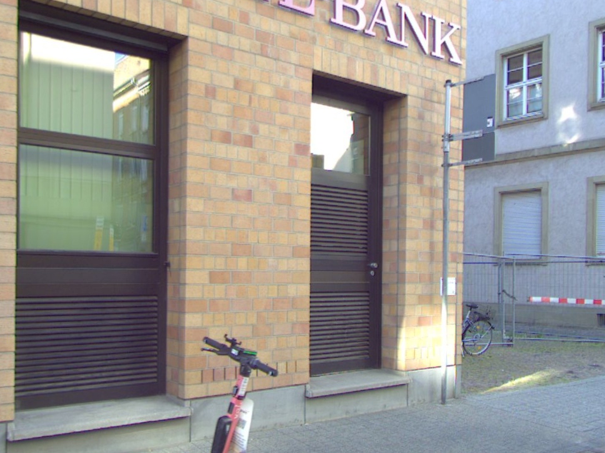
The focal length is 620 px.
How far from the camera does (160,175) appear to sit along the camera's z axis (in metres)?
5.70

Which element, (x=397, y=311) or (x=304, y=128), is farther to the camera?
(x=397, y=311)

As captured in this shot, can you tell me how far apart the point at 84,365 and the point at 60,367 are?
22 centimetres

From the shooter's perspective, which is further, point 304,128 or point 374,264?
point 374,264

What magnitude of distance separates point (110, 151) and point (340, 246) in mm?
3054

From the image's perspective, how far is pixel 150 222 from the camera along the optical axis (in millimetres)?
5638

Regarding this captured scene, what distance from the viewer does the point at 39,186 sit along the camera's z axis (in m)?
5.19

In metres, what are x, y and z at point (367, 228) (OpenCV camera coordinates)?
(0.77, 0.03, 7.67)

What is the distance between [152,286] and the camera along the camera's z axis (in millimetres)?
5626

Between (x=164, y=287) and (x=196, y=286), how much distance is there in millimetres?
315

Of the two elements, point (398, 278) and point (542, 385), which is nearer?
point (398, 278)

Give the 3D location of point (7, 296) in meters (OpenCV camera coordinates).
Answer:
(-2.39, 0.54, 4.71)

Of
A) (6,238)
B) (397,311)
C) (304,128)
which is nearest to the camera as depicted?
(6,238)

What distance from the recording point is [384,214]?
7639 millimetres

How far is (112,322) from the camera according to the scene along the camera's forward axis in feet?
17.6

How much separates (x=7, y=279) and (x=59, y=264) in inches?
17.3

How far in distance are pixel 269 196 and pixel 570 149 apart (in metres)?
15.2

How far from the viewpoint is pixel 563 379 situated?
9665 millimetres

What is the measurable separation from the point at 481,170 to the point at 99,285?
17576 millimetres

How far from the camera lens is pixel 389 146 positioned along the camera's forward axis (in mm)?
7630

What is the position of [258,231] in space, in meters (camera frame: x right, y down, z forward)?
(-0.44, 0.05, 5.98)

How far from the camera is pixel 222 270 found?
5695 mm

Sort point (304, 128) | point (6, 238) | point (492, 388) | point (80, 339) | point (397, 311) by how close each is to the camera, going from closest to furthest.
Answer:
point (6, 238), point (80, 339), point (304, 128), point (397, 311), point (492, 388)
